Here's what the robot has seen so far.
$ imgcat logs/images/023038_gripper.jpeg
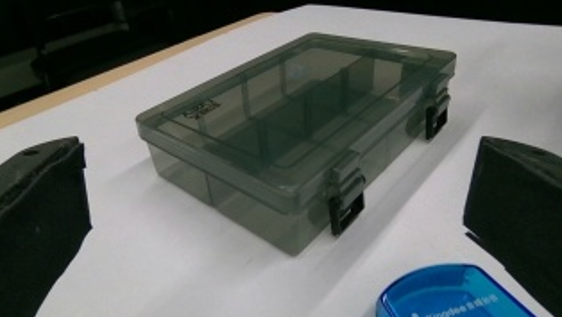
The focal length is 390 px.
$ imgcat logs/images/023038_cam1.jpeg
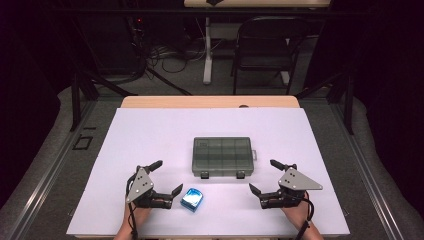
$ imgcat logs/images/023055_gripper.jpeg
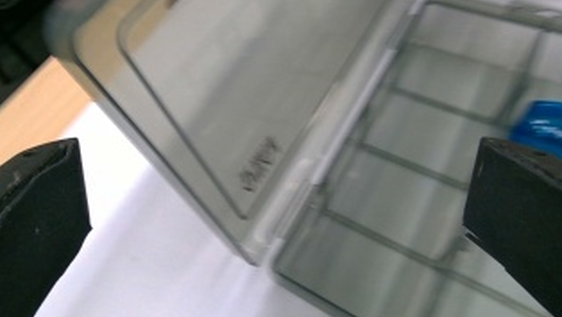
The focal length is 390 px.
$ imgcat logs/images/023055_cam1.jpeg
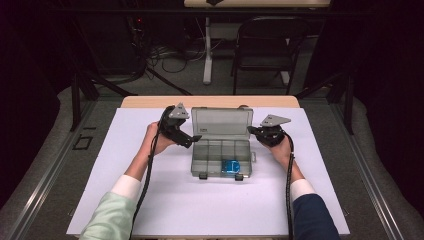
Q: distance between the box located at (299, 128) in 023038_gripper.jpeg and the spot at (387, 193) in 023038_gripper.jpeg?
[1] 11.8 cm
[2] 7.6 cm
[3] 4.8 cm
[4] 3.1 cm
[2] 7.6 cm
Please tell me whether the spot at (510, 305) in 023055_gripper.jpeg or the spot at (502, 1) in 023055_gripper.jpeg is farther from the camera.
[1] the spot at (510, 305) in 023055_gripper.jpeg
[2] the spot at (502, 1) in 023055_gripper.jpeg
[2] the spot at (502, 1) in 023055_gripper.jpeg
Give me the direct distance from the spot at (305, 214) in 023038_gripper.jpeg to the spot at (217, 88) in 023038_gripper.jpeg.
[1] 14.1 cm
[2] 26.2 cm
[1] 14.1 cm
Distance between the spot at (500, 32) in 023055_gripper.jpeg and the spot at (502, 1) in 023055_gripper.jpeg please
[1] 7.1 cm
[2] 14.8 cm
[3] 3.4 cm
[1] 7.1 cm
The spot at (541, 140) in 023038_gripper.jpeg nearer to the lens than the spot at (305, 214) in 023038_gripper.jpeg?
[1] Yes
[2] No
[2] No
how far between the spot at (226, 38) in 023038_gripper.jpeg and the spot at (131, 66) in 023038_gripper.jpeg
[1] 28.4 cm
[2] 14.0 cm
[2] 14.0 cm
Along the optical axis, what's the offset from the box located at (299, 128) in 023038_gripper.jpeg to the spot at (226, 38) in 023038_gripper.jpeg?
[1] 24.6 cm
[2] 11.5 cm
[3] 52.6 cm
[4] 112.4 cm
[1] 24.6 cm
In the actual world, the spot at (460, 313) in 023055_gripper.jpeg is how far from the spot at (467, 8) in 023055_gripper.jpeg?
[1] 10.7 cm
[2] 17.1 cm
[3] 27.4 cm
[2] 17.1 cm
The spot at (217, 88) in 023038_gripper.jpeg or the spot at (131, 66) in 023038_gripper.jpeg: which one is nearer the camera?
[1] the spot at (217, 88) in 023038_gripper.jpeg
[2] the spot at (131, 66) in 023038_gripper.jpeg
[1] the spot at (217, 88) in 023038_gripper.jpeg
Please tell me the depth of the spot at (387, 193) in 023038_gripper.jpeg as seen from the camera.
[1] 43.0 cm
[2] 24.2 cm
[2] 24.2 cm
